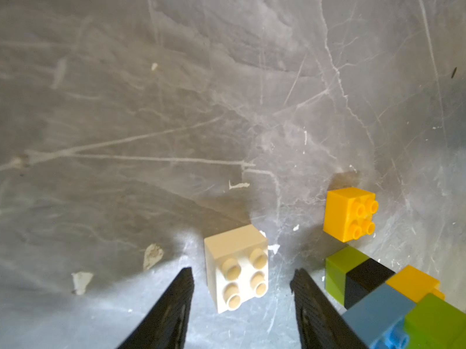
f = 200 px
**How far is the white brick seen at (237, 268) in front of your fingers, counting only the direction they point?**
0.5 cm

